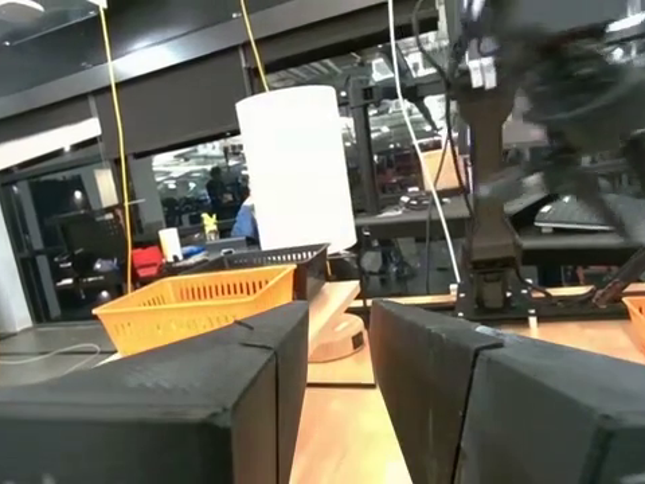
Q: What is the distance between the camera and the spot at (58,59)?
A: 3.293 m
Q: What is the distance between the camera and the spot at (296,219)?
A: 0.653 m
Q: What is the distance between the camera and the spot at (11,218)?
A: 3.601 m
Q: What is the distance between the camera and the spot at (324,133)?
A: 0.657 m
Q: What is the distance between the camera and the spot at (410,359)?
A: 0.082 m
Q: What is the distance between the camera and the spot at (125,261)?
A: 2.447 m
